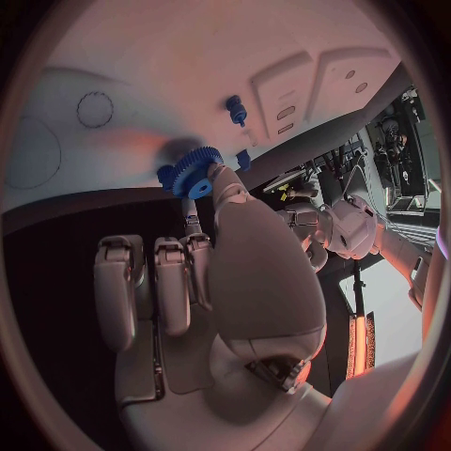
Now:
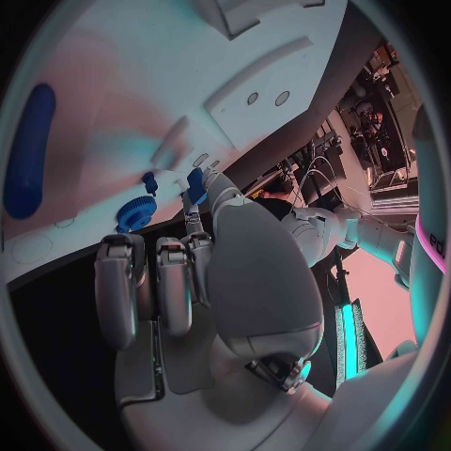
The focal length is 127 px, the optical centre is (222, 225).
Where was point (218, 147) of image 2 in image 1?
[301, 110]
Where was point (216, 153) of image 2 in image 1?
[296, 116]
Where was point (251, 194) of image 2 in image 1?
[271, 189]
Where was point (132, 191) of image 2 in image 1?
[206, 116]
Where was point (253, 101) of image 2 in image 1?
[347, 79]
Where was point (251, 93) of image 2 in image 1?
[350, 71]
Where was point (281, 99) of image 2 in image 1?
[359, 89]
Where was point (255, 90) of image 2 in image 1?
[353, 70]
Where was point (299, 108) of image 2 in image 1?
[359, 104]
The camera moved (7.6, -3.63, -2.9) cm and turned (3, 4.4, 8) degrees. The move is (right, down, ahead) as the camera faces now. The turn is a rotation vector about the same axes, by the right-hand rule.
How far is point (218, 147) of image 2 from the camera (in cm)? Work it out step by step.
In image 1: (301, 110)
Lens distortion: too large to triangulate
Depth by eye ≈ 15.3 cm
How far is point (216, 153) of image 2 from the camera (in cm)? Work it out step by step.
In image 1: (296, 116)
Lens distortion: too large to triangulate
Depth by eye ≈ 16.4 cm
